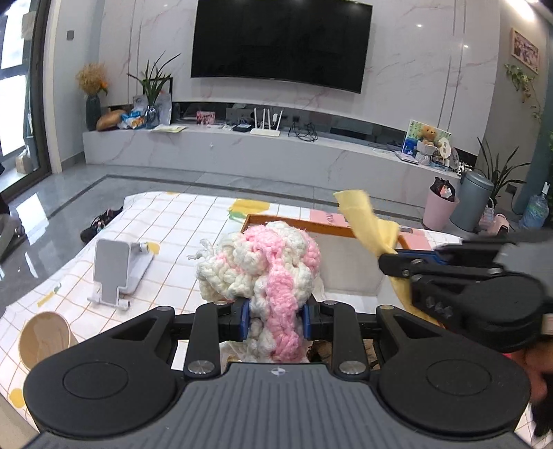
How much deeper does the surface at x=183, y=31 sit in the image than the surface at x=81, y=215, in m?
0.25m
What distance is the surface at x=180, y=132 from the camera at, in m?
1.61m
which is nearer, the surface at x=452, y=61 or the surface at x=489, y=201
the surface at x=452, y=61
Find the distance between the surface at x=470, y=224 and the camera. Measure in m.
1.47m
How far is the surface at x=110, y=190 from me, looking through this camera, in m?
1.42m
